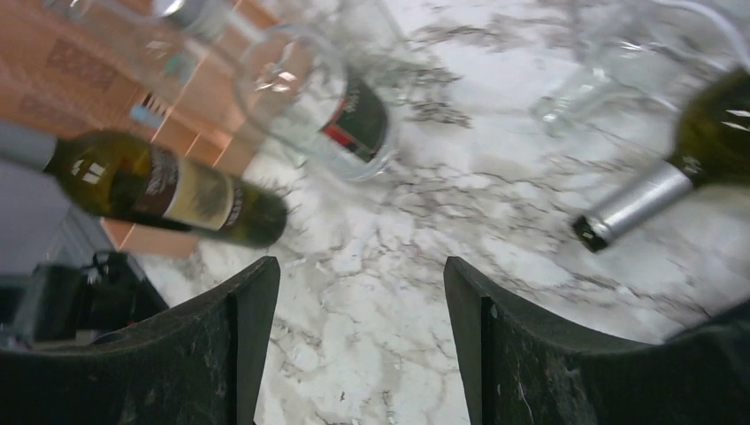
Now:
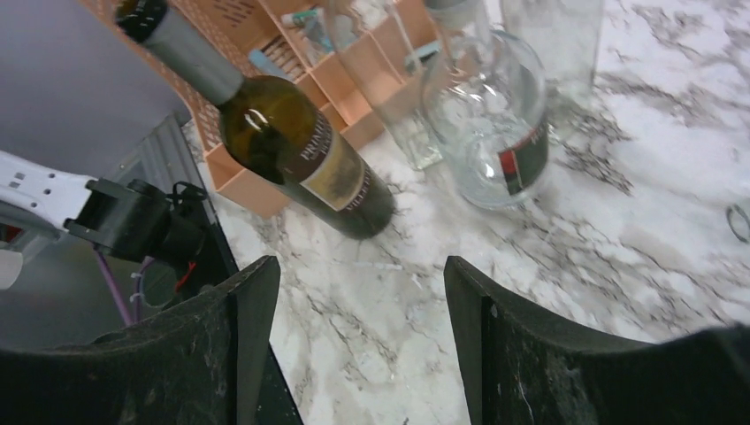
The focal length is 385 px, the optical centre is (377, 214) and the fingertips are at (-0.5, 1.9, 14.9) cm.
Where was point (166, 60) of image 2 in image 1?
out of view
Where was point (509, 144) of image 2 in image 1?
[325, 121]
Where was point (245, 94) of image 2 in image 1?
[66, 153]
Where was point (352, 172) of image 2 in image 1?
[216, 190]
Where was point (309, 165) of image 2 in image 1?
[162, 196]
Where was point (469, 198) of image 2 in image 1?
[344, 178]
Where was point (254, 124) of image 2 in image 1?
[91, 176]
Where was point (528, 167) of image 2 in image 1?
[362, 133]
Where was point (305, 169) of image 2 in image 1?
[160, 202]
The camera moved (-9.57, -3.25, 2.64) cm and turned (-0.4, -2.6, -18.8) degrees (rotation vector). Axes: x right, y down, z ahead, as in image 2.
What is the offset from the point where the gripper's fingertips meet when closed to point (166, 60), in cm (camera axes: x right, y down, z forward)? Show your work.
In image 1: out of view, so can't triangulate
Estimated depth ≈ 21.4 cm
Right of the camera ≈ -11.8 cm
Down from the camera ≈ -8.7 cm
From the fingertips = (right, down, depth) − fingertips = (-11.8, -8.7, 21.4) − (-0.5, 1.9, 14.9) = (-11.3, -10.6, 6.5) cm
Between the fingers? no
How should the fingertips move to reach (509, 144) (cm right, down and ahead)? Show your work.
In image 1: (325, 121)
Lens distortion: small
With the camera's turn undone = (325, 121) rotated by (0.4, 2.6, 18.8) degrees = (375, 110)
Parallax in x = 375 − 509 = -134 px
Pixels from centre = 375 − 377 = -2 px
Depth = (focal length × move right − pixels from centre × move ahead) / parallax = (385 × (-9.57) − (-2) × 2.64) / (-134) = (-3684.45 − (-5.28)) / (-134) = -3679.17 / (-134) = 27.5 cm
Right of the camera = (x − centre x) × depth / focal length = (509 − 377) × 27.5 / 385 = 9.4 cm
Down from the camera = (y − centre y) × depth / focal length = (144 − 214) × 27.5 / 385 = -5.0 cm
From the fingertips = (right, down, depth) − fingertips = (9.4, -5.0, 27.5) − (-0.5, 1.9, 14.9) = (9.9, -6.9, 12.6) cm
Between the fingers? no
